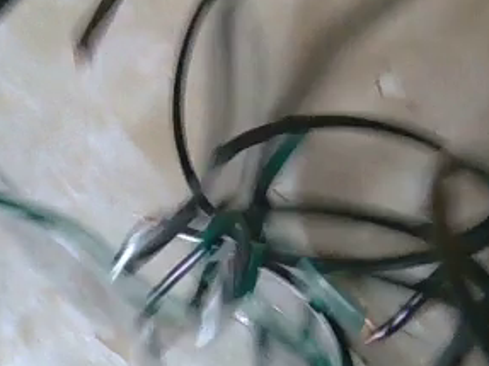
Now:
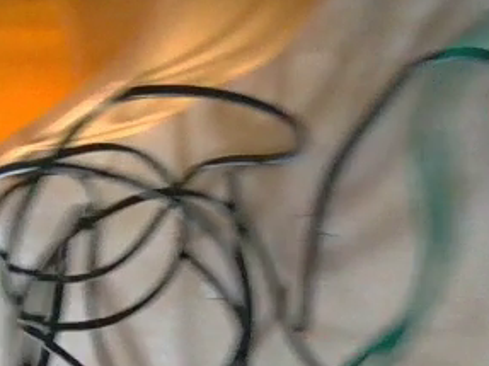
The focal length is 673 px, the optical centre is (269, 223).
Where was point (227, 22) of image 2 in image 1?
out of view
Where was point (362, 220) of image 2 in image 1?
out of view
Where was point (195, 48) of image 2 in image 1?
out of view
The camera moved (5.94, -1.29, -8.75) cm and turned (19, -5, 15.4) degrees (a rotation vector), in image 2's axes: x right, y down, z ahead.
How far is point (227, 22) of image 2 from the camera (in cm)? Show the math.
In image 1: out of view, so can't triangulate
Depth ≈ 16.1 cm
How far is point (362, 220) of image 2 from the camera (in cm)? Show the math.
In image 1: out of view, so can't triangulate
Depth ≈ 19.4 cm
